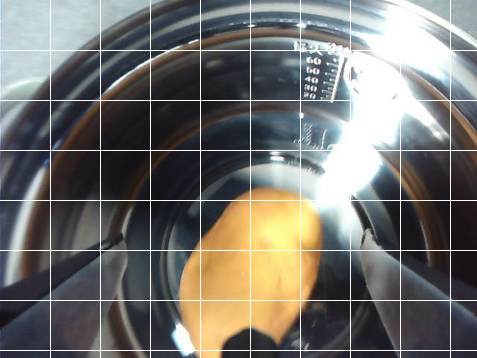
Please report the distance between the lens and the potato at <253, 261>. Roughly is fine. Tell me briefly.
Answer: That's 6 in.
